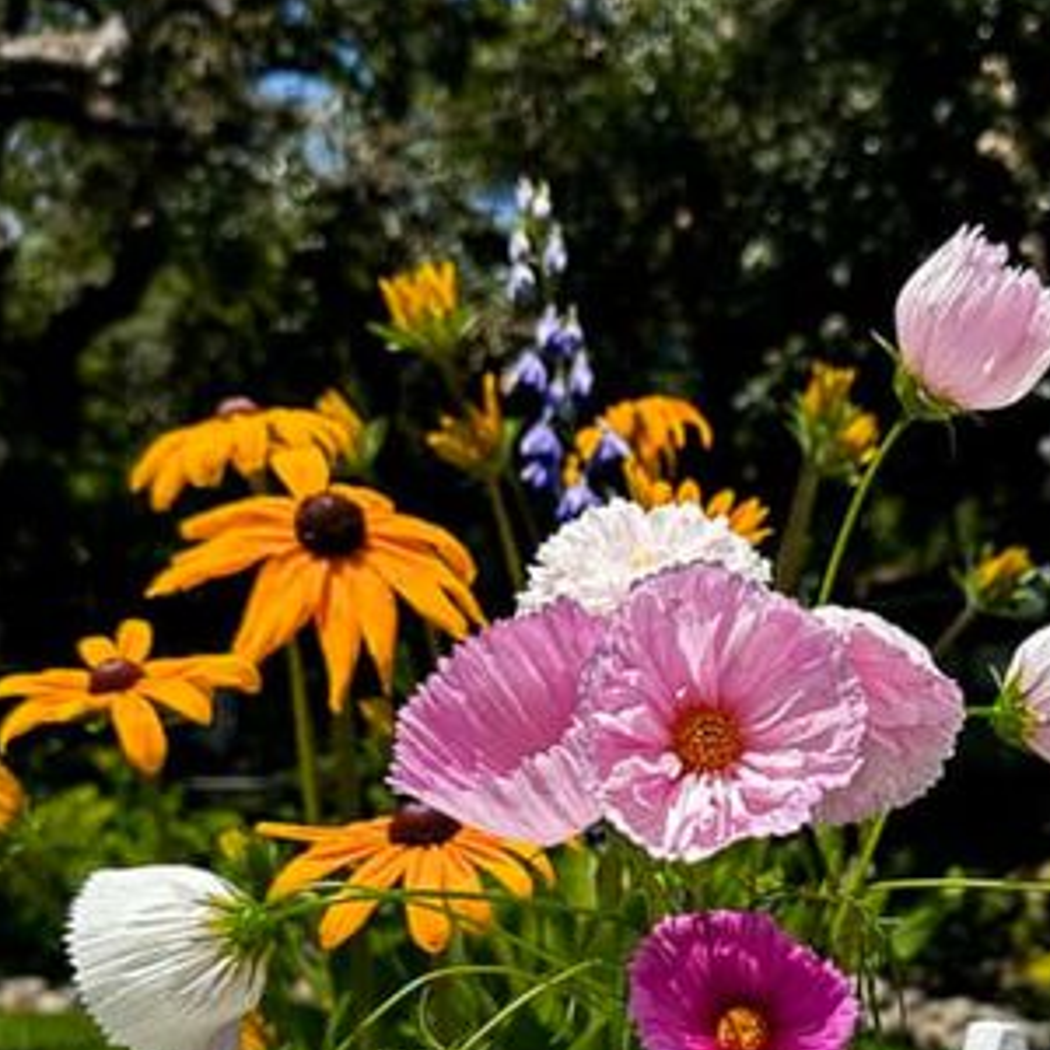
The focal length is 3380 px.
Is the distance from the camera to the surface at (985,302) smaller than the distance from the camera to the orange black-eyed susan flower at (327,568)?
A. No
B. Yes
B
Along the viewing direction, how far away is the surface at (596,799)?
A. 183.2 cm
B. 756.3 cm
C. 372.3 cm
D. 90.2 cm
D
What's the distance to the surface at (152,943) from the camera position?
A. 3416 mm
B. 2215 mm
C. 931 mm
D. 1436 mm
C
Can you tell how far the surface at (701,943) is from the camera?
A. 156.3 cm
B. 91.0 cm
B
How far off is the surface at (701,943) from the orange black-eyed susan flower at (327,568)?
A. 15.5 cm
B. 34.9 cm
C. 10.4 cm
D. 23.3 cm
B
